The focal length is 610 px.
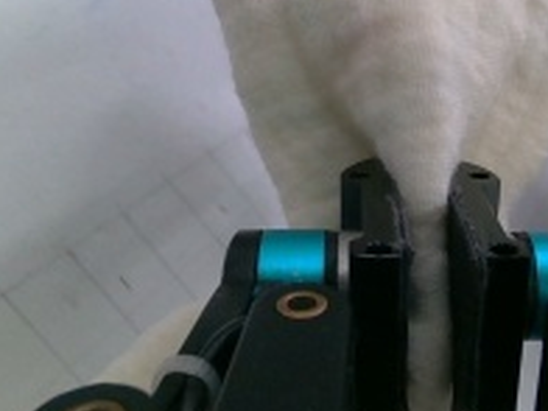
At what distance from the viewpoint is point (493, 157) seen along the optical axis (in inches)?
3.88

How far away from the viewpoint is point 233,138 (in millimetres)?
220

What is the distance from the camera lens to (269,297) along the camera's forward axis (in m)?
0.068

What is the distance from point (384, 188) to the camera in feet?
0.280

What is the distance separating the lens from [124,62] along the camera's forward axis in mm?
207

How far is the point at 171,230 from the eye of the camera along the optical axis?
0.631ft

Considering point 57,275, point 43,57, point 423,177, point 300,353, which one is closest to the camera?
point 300,353

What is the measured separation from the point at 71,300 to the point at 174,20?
0.110 meters

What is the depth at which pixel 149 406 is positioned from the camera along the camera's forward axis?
5.9 cm

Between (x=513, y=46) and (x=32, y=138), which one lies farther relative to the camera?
(x=32, y=138)

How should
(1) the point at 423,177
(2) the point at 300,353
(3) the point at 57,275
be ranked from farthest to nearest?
(3) the point at 57,275, (1) the point at 423,177, (2) the point at 300,353

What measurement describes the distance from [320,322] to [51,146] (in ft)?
0.458

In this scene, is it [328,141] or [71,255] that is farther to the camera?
[71,255]

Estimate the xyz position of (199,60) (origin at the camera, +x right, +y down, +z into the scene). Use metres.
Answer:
(-0.026, -0.053, 0.225)

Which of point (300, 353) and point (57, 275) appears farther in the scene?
point (57, 275)

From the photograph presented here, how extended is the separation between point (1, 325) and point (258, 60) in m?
0.103

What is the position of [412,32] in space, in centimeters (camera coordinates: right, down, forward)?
(2.0, -2.5, 8.5)

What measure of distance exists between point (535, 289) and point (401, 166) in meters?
0.026

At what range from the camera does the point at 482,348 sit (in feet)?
0.240

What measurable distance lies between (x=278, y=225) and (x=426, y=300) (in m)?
0.129

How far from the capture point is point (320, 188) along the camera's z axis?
9.7cm

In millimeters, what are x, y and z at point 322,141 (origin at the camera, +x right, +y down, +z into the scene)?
(8, -10, 95)

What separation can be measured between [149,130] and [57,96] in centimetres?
2.9
